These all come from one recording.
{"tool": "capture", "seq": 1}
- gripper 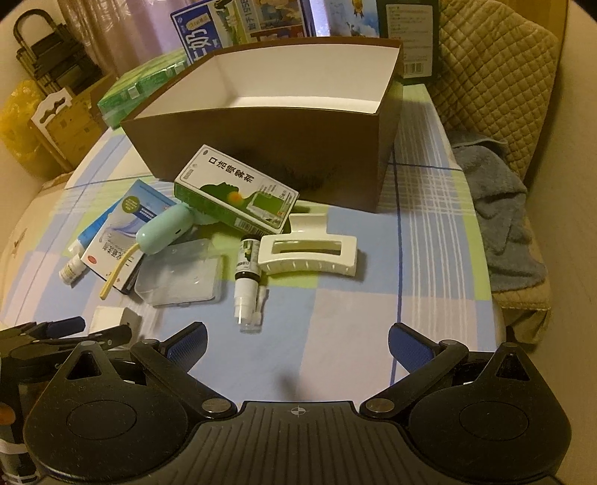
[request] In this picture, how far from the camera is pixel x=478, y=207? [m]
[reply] Around 0.538m
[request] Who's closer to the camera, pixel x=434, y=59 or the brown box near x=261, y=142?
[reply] The brown box near x=261, y=142
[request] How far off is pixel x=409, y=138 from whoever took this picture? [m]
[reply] Around 0.339m
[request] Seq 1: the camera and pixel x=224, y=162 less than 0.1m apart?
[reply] Nope
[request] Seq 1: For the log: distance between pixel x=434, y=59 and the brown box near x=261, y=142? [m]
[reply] Around 0.407m
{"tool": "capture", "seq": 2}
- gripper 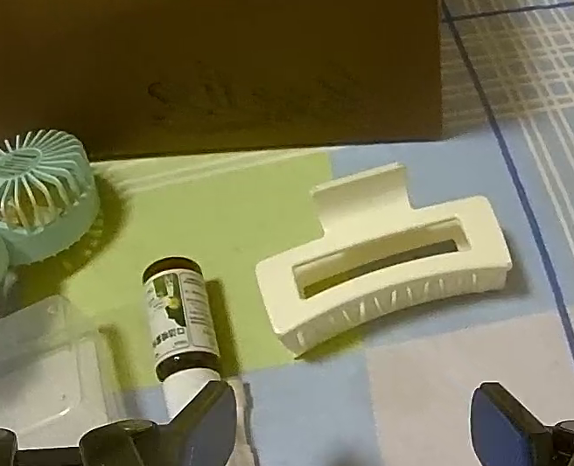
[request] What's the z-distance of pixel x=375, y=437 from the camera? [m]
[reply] Around 0.213m
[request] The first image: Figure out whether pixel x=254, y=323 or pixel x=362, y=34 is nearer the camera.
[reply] Pixel x=254, y=323
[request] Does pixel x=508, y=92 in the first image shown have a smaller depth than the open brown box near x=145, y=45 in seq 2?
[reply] Nope
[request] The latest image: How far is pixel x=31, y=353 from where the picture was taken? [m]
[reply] Around 0.259m
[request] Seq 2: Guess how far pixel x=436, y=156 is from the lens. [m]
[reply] Around 0.276m
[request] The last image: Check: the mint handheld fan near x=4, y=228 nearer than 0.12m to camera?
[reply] Nope
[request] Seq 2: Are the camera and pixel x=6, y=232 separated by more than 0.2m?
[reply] Yep
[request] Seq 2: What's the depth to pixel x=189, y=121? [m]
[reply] Around 0.287m
